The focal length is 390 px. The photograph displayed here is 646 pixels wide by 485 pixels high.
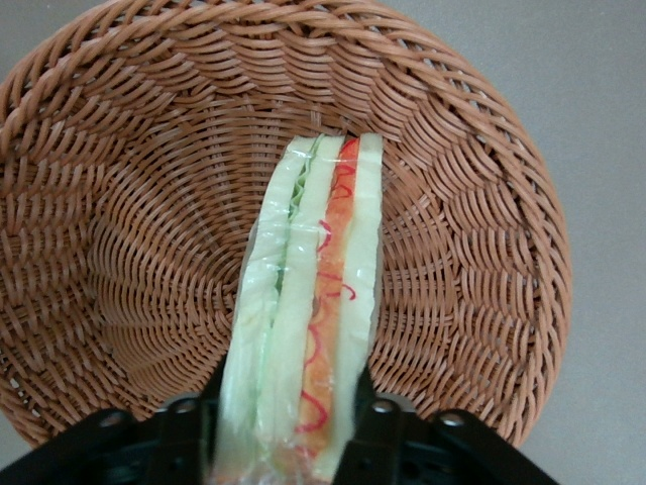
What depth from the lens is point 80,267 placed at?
0.23 m

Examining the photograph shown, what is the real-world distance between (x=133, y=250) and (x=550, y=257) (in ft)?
0.71

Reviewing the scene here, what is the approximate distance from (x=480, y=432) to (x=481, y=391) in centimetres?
11.7

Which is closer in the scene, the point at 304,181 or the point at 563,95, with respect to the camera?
the point at 304,181

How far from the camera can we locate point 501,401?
19.8 cm

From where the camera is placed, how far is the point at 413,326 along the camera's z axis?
8.93 inches

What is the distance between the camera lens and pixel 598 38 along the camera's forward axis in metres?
0.19

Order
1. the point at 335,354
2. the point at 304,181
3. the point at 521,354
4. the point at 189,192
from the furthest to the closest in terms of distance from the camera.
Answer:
the point at 189,192
the point at 521,354
the point at 304,181
the point at 335,354

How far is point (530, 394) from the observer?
0.613ft

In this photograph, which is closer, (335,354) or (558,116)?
(335,354)

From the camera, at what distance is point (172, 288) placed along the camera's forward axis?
0.754 feet

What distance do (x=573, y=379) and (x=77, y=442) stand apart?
26.2cm

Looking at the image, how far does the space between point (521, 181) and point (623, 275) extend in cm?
11.9

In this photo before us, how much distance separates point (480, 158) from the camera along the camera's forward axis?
16.5 cm

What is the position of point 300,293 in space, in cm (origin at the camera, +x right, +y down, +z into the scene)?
(-0.9, 1.6, 13.4)

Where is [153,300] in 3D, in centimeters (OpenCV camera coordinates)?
(-10.2, 3.1, 23.2)

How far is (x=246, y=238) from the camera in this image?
0.723 ft

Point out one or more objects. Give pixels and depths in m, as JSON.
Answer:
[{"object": "sandwich", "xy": [312, 294], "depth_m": 0.135}]
